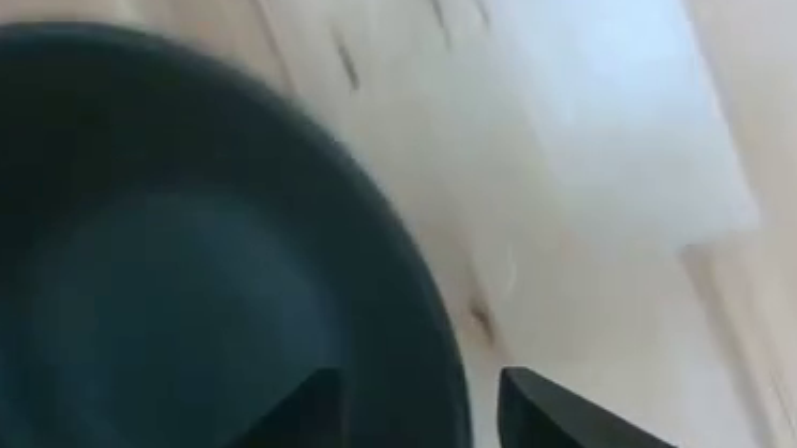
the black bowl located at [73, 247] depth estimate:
192 millimetres.
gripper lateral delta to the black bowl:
88 millimetres left.
